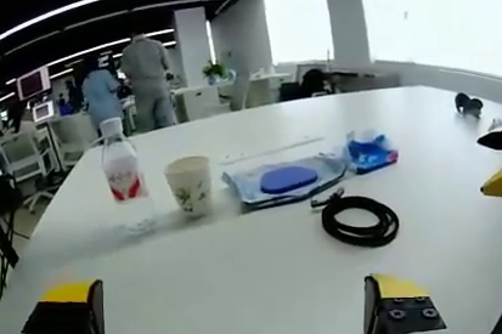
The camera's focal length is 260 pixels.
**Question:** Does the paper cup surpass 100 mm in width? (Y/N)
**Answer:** N

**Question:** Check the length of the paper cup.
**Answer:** 95 mm

